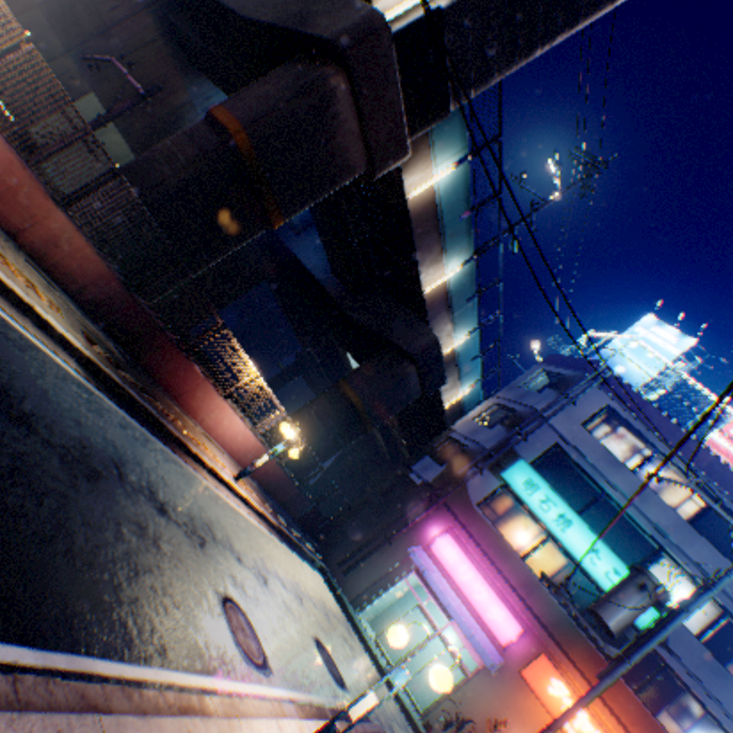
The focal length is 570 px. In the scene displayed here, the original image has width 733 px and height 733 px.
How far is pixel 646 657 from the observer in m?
22.6

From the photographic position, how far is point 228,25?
49.4 feet

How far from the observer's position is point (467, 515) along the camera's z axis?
1005 inches

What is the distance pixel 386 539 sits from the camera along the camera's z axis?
25230 mm

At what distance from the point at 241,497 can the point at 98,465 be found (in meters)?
8.87

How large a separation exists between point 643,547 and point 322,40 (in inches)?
880

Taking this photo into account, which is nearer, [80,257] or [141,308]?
[80,257]

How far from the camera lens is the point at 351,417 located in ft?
80.8

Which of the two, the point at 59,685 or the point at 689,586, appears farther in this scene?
the point at 689,586

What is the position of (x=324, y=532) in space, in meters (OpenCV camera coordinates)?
(-2.09, 7.74, 27.45)

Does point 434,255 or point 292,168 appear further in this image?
point 434,255

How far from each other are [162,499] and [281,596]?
5.44 metres

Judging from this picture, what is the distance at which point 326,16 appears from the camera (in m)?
13.0

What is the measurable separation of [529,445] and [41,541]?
23.7m

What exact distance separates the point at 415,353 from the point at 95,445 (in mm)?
17277

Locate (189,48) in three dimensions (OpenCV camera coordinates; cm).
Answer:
(-593, -1061, 1783)

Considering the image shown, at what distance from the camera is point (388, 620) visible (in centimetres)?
2718

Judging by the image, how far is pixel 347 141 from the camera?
14317mm

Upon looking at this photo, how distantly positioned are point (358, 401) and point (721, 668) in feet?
51.3

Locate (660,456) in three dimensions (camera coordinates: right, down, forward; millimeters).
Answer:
(12517, 3734, 25852)

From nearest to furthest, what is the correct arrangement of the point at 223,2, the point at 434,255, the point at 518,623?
1. the point at 223,2
2. the point at 434,255
3. the point at 518,623

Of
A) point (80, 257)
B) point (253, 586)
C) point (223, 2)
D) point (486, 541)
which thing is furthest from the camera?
point (486, 541)

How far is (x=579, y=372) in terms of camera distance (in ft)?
91.5
